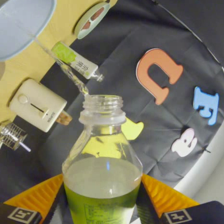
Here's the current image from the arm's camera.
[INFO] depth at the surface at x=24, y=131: 663 millimetres
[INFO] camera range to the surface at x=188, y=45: 816 millimetres
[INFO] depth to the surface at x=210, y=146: 1130 millimetres
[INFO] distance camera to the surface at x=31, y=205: 77 millimetres
